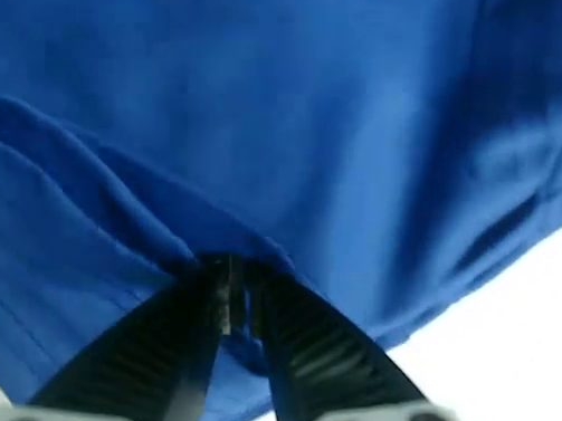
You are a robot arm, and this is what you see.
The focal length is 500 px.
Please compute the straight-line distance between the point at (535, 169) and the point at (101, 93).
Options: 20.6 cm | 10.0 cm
10.0 cm
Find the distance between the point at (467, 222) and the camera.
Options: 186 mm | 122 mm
122 mm
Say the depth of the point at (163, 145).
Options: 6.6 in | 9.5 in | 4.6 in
4.6 in
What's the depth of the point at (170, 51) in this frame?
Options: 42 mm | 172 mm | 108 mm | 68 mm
108 mm
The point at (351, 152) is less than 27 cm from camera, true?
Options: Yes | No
Yes
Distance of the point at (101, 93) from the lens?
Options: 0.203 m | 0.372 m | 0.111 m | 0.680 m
0.111 m
